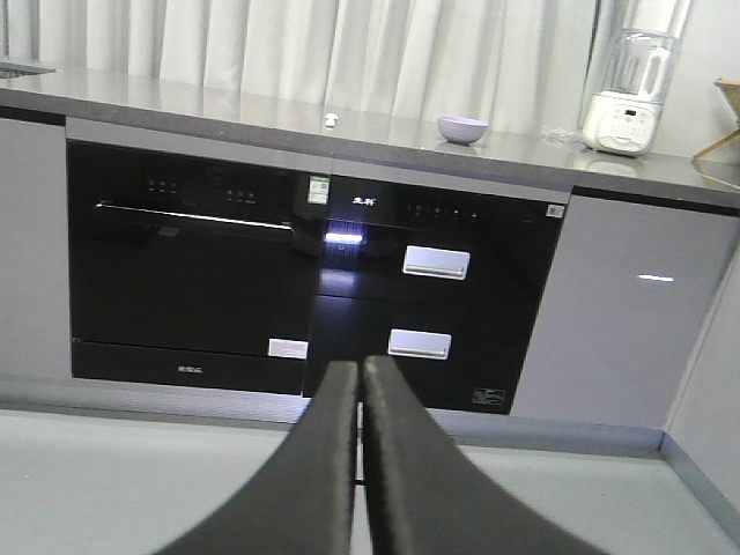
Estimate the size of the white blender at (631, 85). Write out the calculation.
Real size ≈ 36.7 cm
Edge pixels: (612, 152), (648, 31)
Size in pixels = √((648 − 612)² + (152 − 31)²) = 126 px
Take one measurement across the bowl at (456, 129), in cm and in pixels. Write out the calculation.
Real size ≈ 10.9 cm
Edge pixels: (438, 126), (482, 134)
Size in pixels = √((482 − 438)² + (134 − 126)²) = 45 px
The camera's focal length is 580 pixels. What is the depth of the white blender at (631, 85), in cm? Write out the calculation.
Depth = focal length × real size ÷ size in pixels = 580 × 36.7 ÷ 126 = 168.9 cm
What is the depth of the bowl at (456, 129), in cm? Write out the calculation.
Depth = focal length × real size ÷ size in pixels = 580 × 10.9 ÷ 45 = 140.5 cm
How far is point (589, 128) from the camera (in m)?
1.782
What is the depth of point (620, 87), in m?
1.818
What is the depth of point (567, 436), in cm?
167.5
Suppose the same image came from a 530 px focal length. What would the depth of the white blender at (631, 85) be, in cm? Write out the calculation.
Depth = focal length × real size ÷ size in pixels = 530 × 36.7 ÷ 126 = 154.4 cm
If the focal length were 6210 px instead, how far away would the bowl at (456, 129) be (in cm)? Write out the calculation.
Depth = focal length × real size ÷ size in pixels = 6210 × 10.9 ÷ 45 = 1504.2 cm
